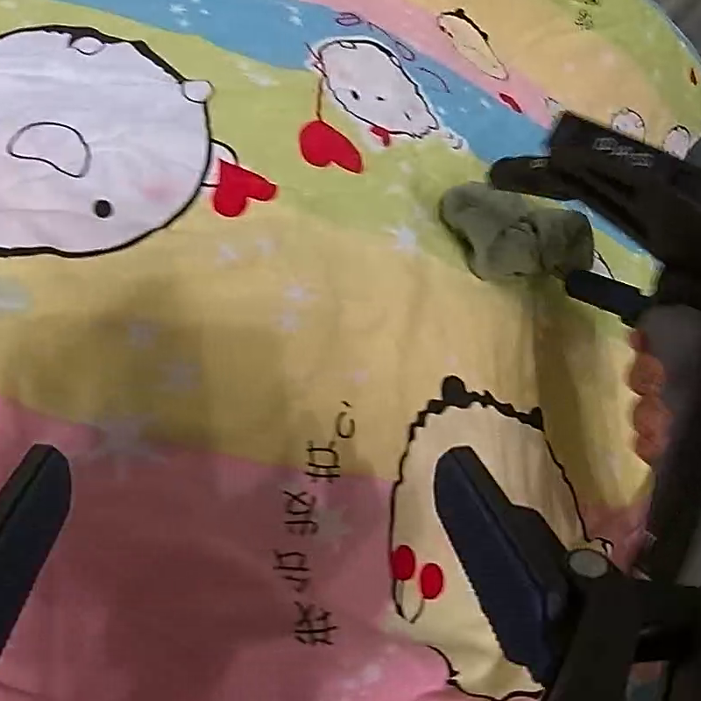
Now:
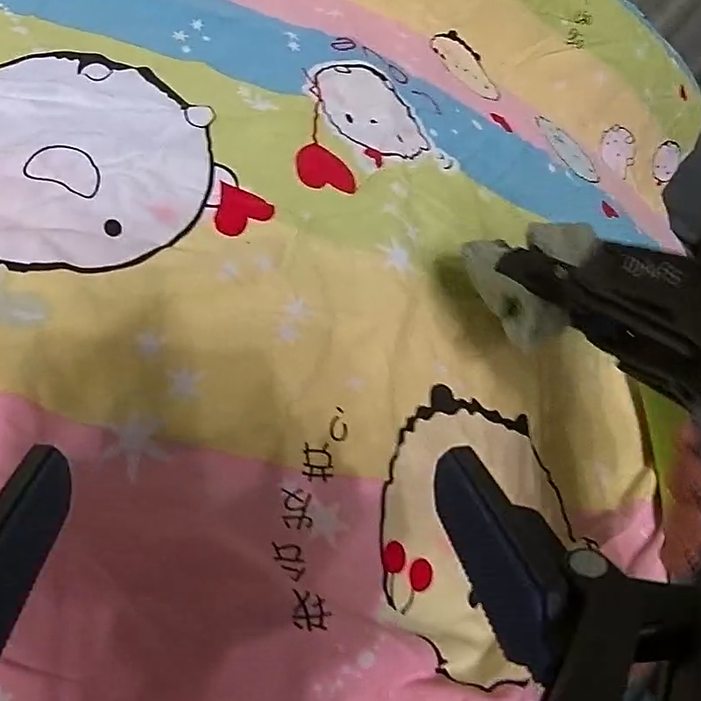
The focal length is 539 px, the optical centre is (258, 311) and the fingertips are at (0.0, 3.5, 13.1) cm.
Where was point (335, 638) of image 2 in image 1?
[340, 652]
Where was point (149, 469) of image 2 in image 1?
[139, 471]
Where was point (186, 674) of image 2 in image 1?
[180, 691]
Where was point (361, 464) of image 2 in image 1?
[369, 463]
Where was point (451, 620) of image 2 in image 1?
[462, 629]
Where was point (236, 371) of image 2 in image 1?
[233, 363]
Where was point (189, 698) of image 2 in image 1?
out of view
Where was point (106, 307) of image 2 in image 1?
[94, 294]
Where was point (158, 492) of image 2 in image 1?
[149, 495]
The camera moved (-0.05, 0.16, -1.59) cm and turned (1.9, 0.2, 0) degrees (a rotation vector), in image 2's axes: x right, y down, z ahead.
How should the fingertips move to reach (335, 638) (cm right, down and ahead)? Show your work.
Same point in image 1: (340, 652)
Lens distortion: too large to triangulate
Depth: about 15.5 cm
Right of the camera: about 2.6 cm
Down from the camera: about 10.9 cm
Offset = (right, down, depth) - fingertips = (2.6, 10.9, 15.5) - (0.0, 3.5, 13.1) = (2.6, 7.4, 2.4) cm
Between the fingers? no
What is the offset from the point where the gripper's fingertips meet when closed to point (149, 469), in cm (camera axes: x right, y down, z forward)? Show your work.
Same point in image 1: (139, 471)
Lens distortion: small
Corrected for the turn = (139, 471) rotated by (-1.9, -0.2, 0) degrees = (136, 491)
Shift in y = 491 - 469 = 22 px
Pixels from centre = 491 - 311 = 180 px
Depth = (focal length * move down - pixels from centre * move ahead) / shift = (539 * 0.16 - 180 * (-1.59)) / 22 = (86.24 - (-286.2)) / 22 = 372.44 / 22 = 16.9 cm
Right of the camera: about -3.6 cm
Down from the camera: about 5.2 cm
Offset = (right, down, depth) - fingertips = (-3.6, 5.2, 16.9) - (0.0, 3.5, 13.1) = (-3.6, 1.7, 3.8) cm
Between the fingers? no
